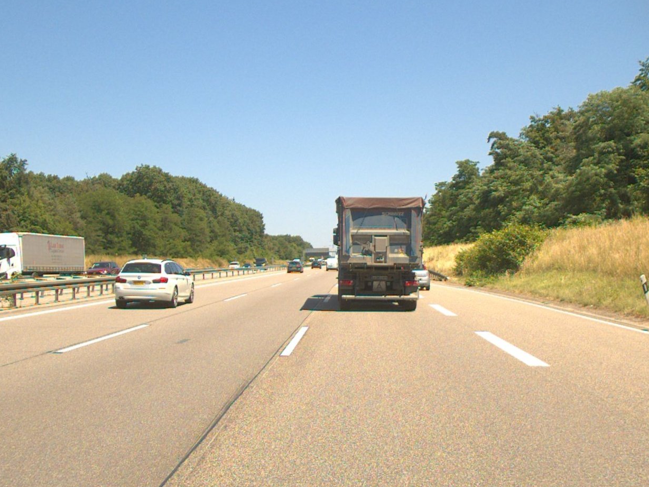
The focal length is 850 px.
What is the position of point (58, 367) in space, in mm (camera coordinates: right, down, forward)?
(-3863, 1715, 12409)

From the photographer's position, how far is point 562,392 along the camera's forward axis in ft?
33.1

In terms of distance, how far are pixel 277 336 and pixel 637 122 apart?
57558mm

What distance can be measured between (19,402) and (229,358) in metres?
4.36

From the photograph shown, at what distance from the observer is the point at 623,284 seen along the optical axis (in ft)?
97.7

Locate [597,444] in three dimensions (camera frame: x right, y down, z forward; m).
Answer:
(2.33, 1.63, 7.23)

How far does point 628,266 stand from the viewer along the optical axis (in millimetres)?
30843

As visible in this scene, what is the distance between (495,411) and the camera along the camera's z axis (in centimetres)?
883

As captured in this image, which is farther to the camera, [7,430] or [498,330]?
[498,330]

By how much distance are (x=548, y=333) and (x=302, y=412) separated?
10.7m

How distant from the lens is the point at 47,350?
1465cm

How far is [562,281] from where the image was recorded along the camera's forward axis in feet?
117

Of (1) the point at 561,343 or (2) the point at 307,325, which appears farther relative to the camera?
(2) the point at 307,325

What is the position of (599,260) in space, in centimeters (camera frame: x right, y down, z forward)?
(1122, 65, 3474)

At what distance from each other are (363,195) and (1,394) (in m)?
18.8

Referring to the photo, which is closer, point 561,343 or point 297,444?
point 297,444

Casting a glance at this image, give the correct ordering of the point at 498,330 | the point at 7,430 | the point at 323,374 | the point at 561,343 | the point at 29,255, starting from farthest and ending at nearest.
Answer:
1. the point at 29,255
2. the point at 498,330
3. the point at 561,343
4. the point at 323,374
5. the point at 7,430

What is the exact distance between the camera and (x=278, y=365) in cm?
1260

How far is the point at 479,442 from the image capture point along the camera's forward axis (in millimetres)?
7217

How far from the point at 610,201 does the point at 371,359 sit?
199ft

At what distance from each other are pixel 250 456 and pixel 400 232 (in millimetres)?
18056

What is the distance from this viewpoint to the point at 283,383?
35.6 ft

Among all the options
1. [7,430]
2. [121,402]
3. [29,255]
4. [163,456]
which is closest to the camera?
[163,456]
